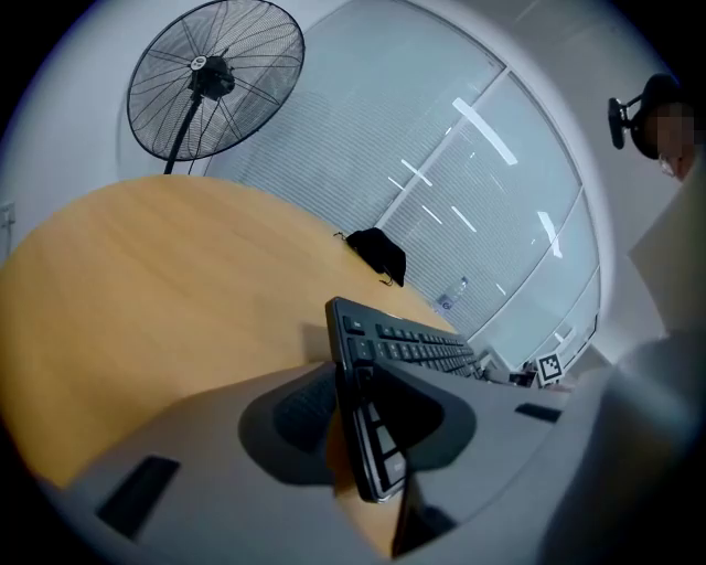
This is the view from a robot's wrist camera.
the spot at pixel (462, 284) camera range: 63.3 centimeters.
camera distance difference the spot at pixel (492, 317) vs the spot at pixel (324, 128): 36.0 centimeters.
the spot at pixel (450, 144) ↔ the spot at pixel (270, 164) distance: 92.9 centimeters.
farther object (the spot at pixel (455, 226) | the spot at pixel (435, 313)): The spot at pixel (455, 226).
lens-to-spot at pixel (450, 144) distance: 63.0 centimeters.
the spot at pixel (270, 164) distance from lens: 70.7 centimeters.
